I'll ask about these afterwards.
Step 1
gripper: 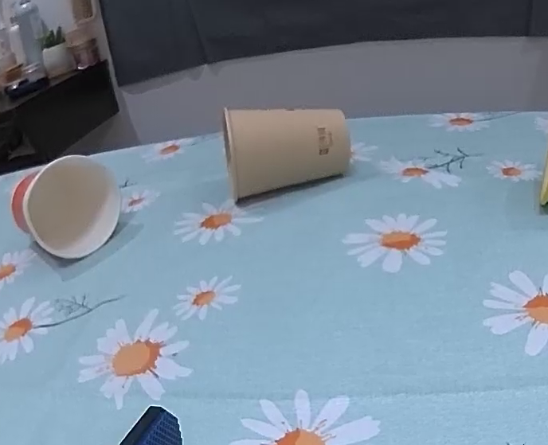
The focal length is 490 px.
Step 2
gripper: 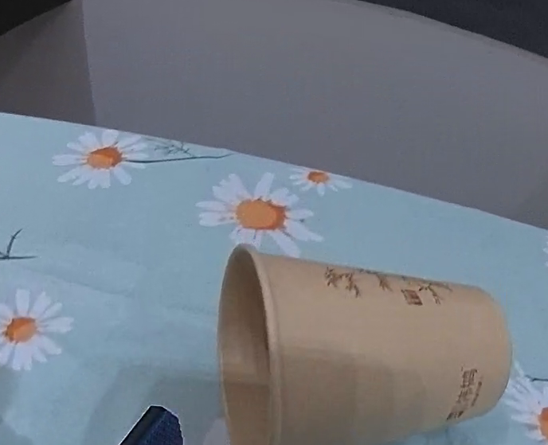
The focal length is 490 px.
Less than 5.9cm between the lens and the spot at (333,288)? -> no
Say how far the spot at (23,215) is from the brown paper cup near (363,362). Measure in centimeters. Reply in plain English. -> The brown paper cup near (363,362) lies at a distance from the spot at (23,215) of about 19.7cm.
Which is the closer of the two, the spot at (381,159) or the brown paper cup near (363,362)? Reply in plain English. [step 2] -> The nearer to the camera, of the spot at (381,159) and the brown paper cup near (363,362), is the brown paper cup near (363,362).
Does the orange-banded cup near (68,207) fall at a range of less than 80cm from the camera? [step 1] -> yes
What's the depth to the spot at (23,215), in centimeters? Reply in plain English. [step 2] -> Measured from the camera, the spot at (23,215) is 23.5cm away.
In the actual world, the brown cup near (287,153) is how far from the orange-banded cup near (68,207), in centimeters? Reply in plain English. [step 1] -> A string stretched from the brown cup near (287,153) to the orange-banded cup near (68,207) would measure 16.5cm.
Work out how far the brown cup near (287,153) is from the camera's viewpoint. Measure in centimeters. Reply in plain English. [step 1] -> The depth of the brown cup near (287,153) is 34.2cm.
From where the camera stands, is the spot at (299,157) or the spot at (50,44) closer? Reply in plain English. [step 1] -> Comparing the spot at (299,157) with the spot at (50,44), the nearer to the camera is the spot at (299,157).
